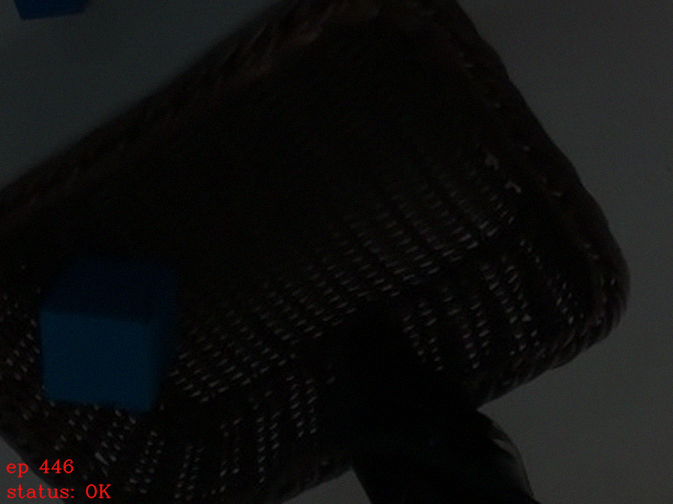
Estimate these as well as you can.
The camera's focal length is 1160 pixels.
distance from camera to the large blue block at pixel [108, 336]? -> 532 millimeters
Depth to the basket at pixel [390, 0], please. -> 435 millimeters
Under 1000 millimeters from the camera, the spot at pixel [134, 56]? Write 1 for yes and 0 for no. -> 1
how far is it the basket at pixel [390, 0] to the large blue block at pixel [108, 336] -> 206 millimeters
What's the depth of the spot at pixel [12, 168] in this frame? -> 566 millimeters
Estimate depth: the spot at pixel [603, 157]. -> 542 millimeters
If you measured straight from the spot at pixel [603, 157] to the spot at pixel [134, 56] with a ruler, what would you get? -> 221 millimeters
